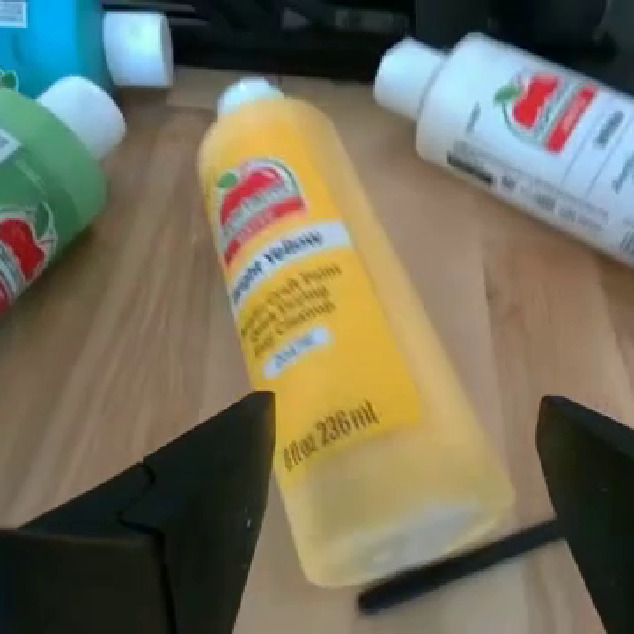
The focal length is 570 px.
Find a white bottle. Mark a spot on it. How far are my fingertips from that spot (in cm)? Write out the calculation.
Where the fingertips would meet: pixel (409, 417), depth ≈ 10.9 cm
White bottle: pixel (610, 168), depth ≈ 18.7 cm
Forward = object depth - fingertip depth = 18.7 - 10.9 = 7.8 cm
Right of the fingertips ≈ 7.4 cm
Down from the fingertips ≈ -6.8 cm
Distance = sqrt(forward^2 + right^2 + down^2) = sqrt(7.8^2 + 7.4^2 + (-6.8)^2) = 12.7 cm
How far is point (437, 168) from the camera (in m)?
0.239
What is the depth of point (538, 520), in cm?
15.5
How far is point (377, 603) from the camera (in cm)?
13.8
